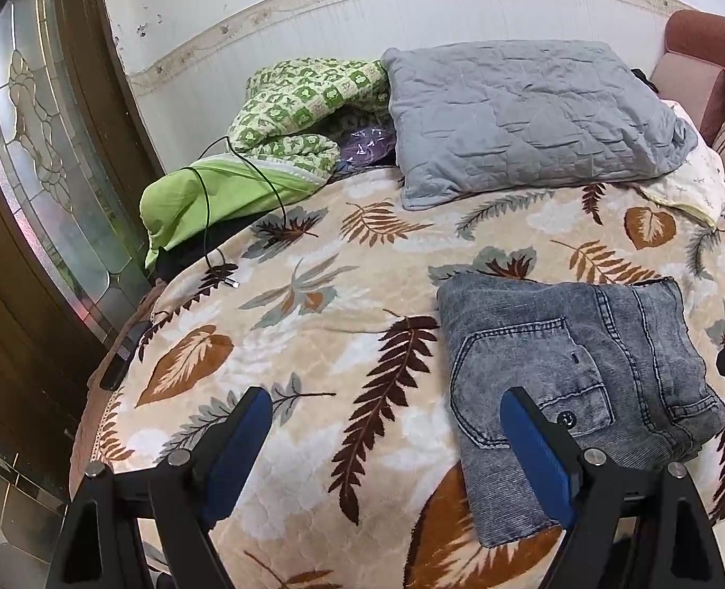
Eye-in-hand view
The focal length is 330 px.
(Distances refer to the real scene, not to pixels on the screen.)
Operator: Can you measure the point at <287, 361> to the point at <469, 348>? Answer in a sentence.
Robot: The distance is about 19.4 cm.
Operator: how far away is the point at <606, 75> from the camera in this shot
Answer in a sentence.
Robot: The camera is 41.1 cm from the point at <606, 75>.
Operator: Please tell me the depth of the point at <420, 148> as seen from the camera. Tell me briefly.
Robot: Close to 52.8 cm.
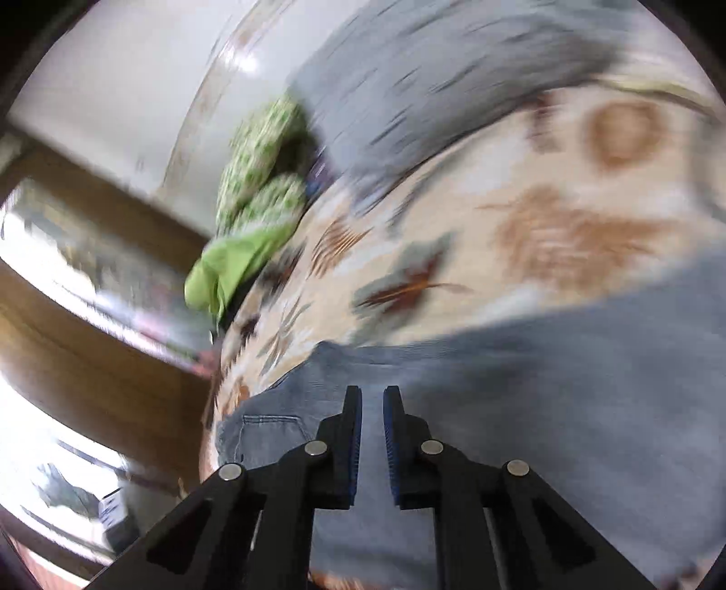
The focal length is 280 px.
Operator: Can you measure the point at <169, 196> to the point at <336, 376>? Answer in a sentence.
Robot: The distance is about 125.9 cm.
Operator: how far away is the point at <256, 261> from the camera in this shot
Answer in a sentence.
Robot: The camera is 58.2 cm from the point at <256, 261>.
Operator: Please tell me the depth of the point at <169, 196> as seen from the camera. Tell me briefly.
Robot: Close to 93.6 cm.
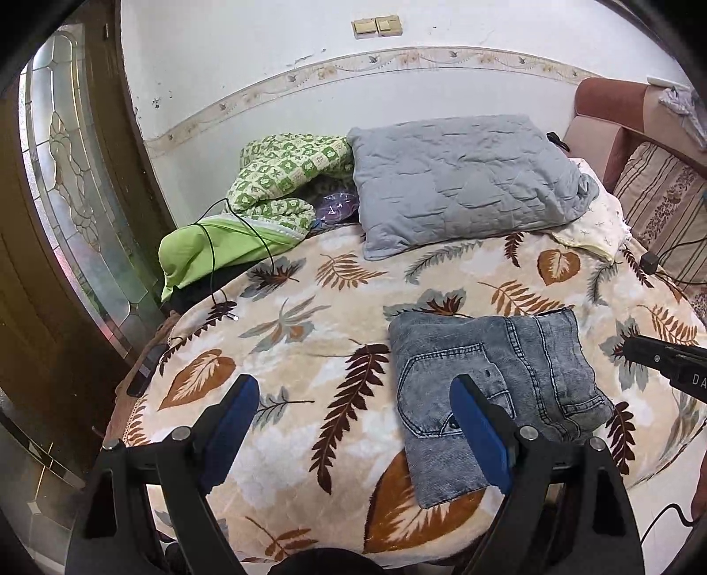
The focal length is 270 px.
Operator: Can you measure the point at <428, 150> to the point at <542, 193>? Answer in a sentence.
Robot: The distance is about 30.3 cm.
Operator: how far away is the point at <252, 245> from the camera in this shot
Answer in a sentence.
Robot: The camera is 60.1 cm from the point at <252, 245>.
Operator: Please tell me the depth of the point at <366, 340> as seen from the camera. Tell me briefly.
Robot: Close to 41.3 cm.
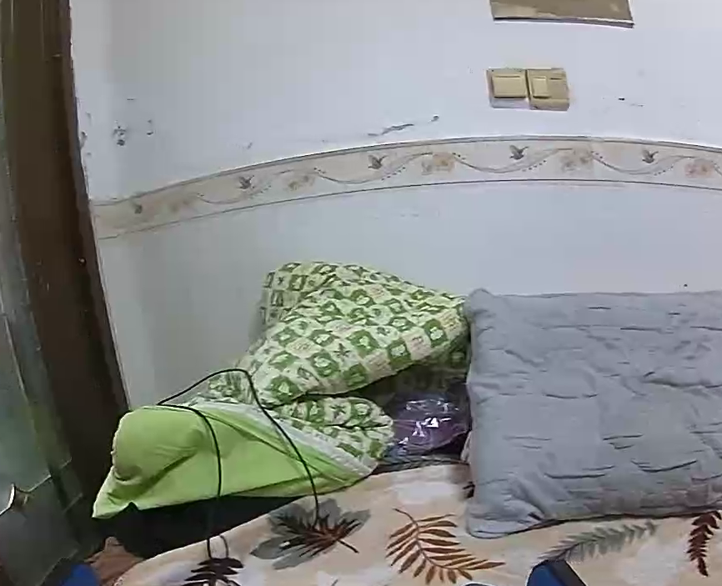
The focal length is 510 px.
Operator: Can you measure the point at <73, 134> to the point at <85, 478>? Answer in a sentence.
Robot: The distance is about 83.6 cm.
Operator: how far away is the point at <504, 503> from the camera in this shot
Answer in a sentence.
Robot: The camera is 63.8 cm from the point at <504, 503>.
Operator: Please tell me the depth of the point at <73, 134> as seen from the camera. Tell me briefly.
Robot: Close to 107.1 cm.
